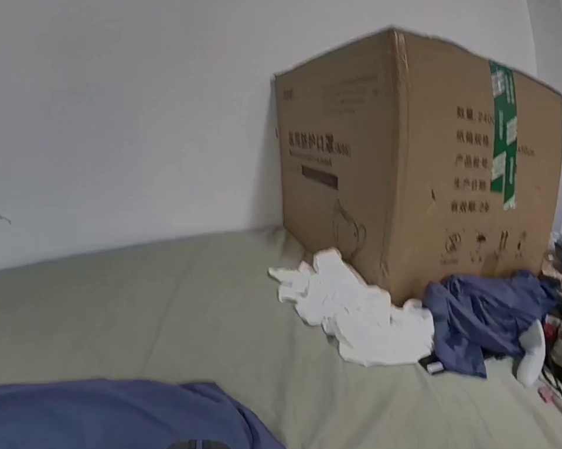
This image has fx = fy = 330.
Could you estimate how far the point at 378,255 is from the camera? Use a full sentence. Relative to the camera, the point at 378,255 sits at a depth of 23.3 inches.
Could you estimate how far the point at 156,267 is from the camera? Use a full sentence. Relative to the camera, the point at 156,267 sits at a depth of 31.5 inches.
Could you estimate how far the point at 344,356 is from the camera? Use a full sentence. Relative to the camera, the point at 344,356 sits at a depth of 18.3 inches.
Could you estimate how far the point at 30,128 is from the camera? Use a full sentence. Relative to the camera, the point at 30,128 sits at a depth of 32.1 inches.
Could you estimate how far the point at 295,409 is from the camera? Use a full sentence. Relative to the camera, the point at 295,409 sits at a depth of 14.5 inches.
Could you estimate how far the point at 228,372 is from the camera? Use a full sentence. Relative to the camera, the point at 228,372 sits at a depth of 17.0 inches.
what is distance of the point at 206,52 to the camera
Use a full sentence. The depth of the point at 206,52 is 37.2 inches.
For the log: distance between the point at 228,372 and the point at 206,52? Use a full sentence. The estimated distance from the point at 206,52 to the point at 228,372 is 35.9 inches.
